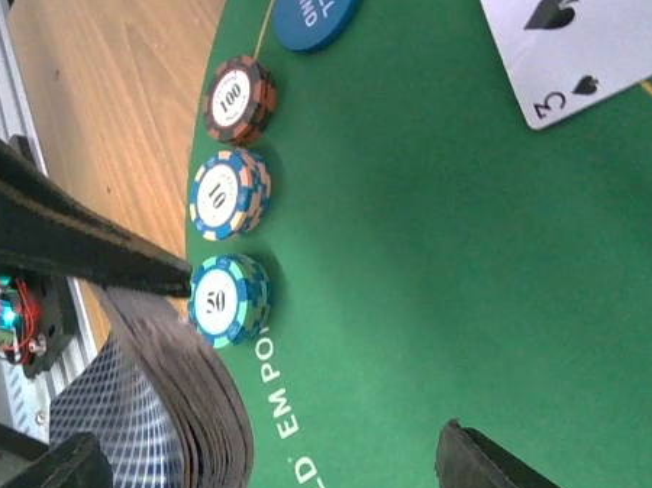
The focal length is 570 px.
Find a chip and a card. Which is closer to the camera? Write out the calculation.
Chip: pixel (239, 99), depth ≈ 25.3 cm
Card: pixel (597, 3), depth ≈ 15.9 cm
Depths: 15.9 < 25.3
Closer to the camera: card
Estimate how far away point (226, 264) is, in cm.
24.3
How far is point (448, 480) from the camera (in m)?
0.09
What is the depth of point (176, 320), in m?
0.10
